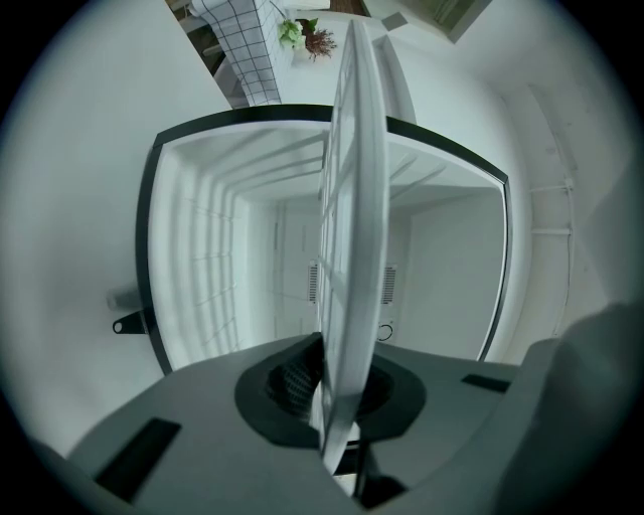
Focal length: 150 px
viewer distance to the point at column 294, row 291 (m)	0.332
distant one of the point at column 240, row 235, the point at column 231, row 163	point at column 240, row 235
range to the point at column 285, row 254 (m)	0.324
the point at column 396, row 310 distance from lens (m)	0.349
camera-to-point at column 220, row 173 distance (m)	0.167
